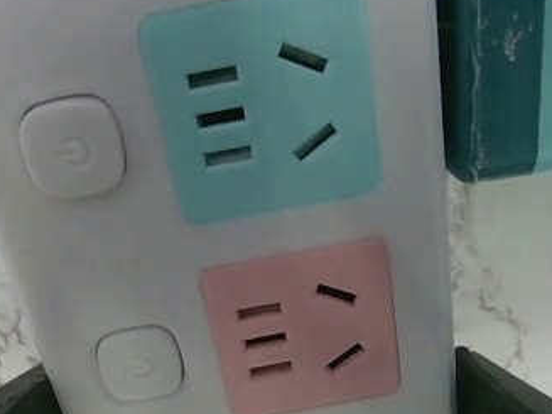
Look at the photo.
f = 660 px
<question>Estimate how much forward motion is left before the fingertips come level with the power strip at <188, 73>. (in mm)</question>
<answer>In the pointing direction, the distance still to close between the jaws and the power strip at <188, 73> is 6 mm.</answer>
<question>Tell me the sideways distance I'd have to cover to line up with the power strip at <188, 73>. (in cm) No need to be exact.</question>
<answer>The left/right gap between the gripper fingers and the power strip at <188, 73> measures 1 cm to the left.</answer>
